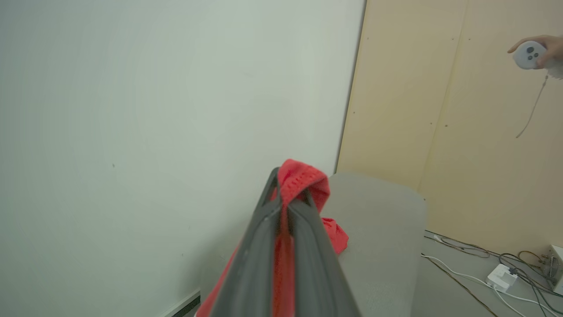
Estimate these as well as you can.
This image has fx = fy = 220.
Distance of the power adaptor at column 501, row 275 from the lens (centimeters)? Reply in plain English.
Relative to the camera, the power adaptor at column 501, row 275 sits at a depth of 110.1 centimeters.

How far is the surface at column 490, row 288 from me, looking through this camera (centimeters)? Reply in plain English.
The range from the camera to the surface at column 490, row 288 is 103.6 centimeters.

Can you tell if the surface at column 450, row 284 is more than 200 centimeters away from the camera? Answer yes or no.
no

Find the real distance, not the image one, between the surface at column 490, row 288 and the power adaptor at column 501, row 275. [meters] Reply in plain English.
In the real scene, the surface at column 490, row 288 and the power adaptor at column 501, row 275 are separated by 0.150 meters, point to point.

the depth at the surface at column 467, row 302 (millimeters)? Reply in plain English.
The distance from the camera to the surface at column 467, row 302 is 961 millimeters.

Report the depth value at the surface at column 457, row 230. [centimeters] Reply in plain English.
The surface at column 457, row 230 lies at roughly 125.2 centimeters from the camera.

